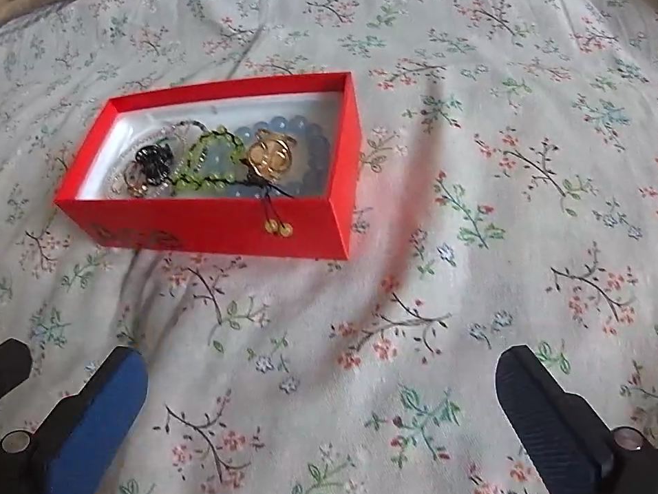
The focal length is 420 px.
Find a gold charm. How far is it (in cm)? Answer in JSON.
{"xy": [270, 155], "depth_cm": 22.7}
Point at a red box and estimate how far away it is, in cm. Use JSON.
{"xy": [151, 223], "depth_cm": 23.2}
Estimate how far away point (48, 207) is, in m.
0.301
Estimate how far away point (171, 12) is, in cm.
44.0
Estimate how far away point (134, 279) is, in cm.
25.8
